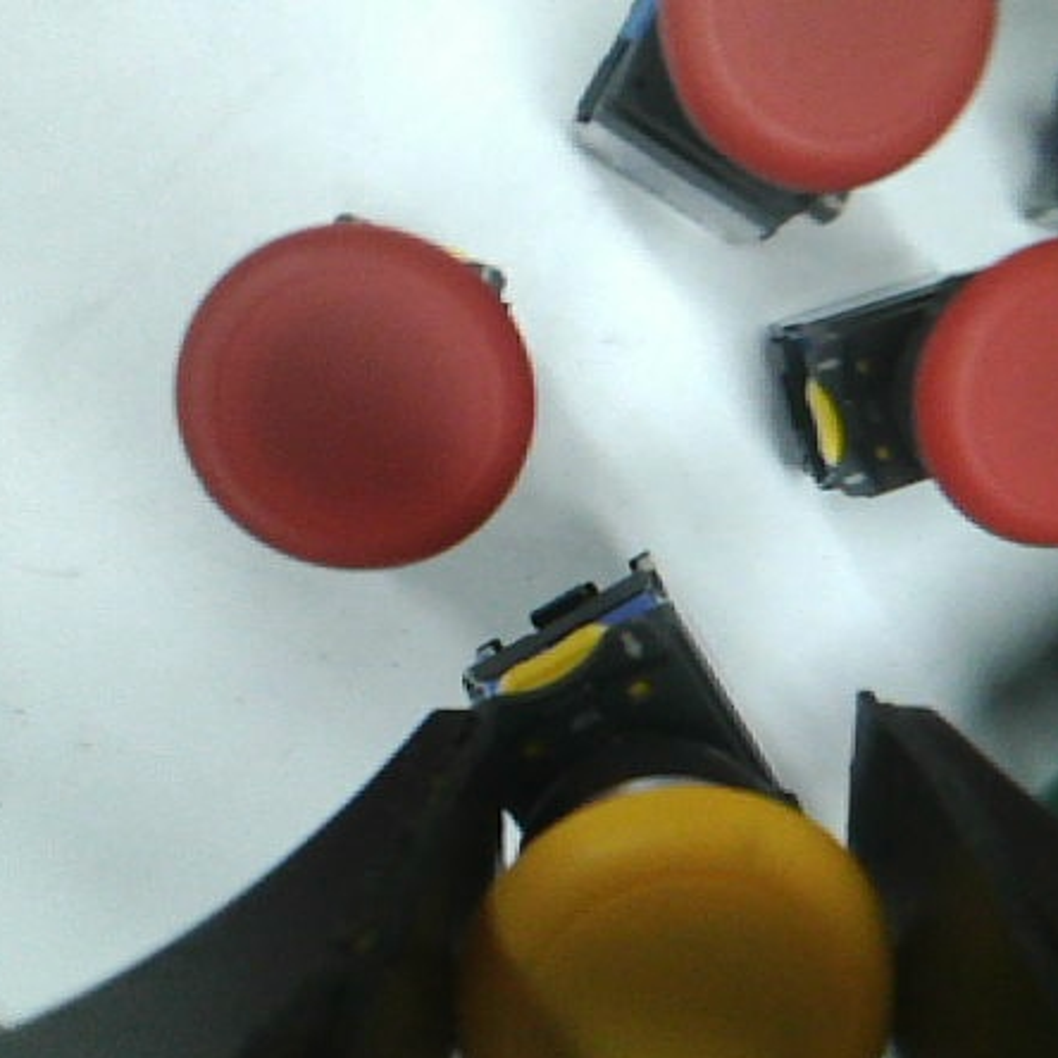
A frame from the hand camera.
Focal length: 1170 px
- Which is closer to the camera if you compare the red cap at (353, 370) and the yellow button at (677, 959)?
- The yellow button
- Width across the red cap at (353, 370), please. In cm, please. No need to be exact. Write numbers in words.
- Four centimetres
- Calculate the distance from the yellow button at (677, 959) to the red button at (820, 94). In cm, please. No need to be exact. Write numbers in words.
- Nine centimetres
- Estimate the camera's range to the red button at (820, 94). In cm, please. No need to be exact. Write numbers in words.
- Thirteen centimetres
